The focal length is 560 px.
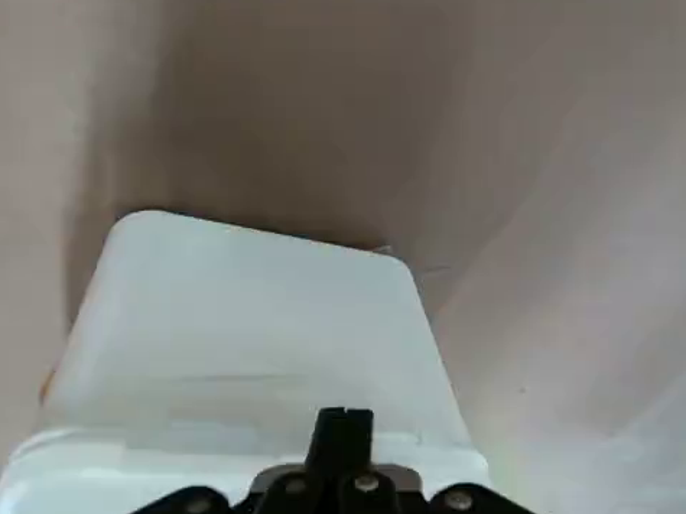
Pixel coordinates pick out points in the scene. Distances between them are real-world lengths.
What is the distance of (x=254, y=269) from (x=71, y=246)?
82 millimetres

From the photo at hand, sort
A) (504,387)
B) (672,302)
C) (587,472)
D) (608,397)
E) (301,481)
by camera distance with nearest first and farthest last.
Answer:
(301,481)
(672,302)
(504,387)
(608,397)
(587,472)

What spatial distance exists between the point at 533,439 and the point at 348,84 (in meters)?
0.324

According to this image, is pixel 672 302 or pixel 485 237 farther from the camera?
pixel 672 302

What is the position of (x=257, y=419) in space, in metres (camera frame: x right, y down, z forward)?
(-0.025, 0.047, 0.167)

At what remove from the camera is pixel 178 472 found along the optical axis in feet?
0.495

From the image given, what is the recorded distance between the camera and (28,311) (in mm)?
262

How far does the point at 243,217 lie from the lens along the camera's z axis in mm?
236

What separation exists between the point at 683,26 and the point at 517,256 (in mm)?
120

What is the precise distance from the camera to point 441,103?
0.206 meters

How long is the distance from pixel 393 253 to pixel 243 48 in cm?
11.5

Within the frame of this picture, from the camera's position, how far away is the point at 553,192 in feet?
0.794

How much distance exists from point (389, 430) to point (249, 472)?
0.046m

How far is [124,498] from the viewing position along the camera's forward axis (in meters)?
0.148

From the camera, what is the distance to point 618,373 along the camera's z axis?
358 millimetres

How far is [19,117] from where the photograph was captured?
196 mm

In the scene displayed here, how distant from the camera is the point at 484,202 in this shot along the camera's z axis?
242 millimetres

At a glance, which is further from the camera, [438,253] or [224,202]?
[438,253]

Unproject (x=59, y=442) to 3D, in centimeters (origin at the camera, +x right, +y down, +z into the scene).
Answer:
(-7.1, 4.7, 14.6)

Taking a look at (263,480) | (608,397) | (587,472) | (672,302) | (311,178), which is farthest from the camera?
(587,472)

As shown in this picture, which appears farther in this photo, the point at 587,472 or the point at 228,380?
the point at 587,472

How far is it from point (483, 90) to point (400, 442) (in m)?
0.128

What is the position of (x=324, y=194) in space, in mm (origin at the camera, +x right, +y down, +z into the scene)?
(-7, -26, 231)
